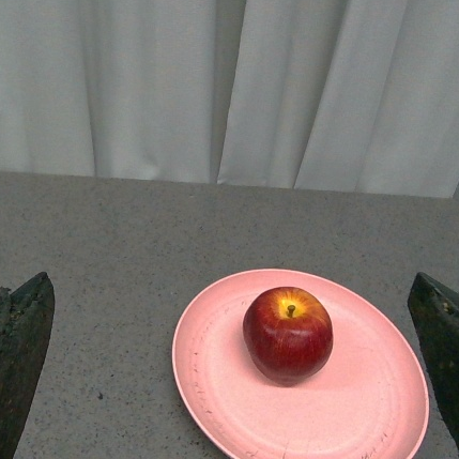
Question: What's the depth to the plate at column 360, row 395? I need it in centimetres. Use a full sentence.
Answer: The z-distance from the camera to the plate at column 360, row 395 is 38.2 centimetres.

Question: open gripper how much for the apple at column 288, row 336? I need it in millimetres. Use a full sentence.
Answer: Measured across, the apple at column 288, row 336 comes to 76 millimetres.

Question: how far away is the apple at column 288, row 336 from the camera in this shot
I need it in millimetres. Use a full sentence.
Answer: The apple at column 288, row 336 is at a depth of 352 millimetres.

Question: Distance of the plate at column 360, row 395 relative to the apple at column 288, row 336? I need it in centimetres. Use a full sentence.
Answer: The distance of the apple at column 288, row 336 from the plate at column 360, row 395 is about 10.0 centimetres.

